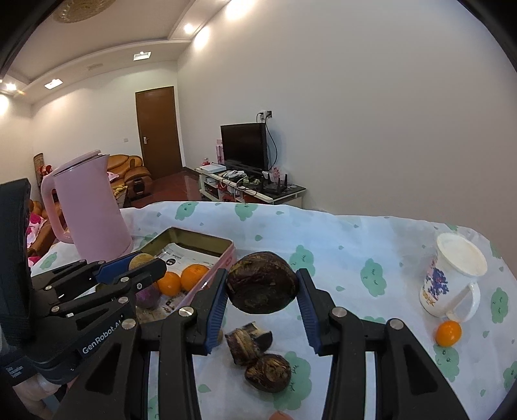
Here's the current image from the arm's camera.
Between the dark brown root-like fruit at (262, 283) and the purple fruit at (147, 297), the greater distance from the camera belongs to the purple fruit.
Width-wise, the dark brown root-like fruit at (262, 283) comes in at 4 cm.
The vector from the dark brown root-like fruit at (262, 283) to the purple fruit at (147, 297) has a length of 21 cm.
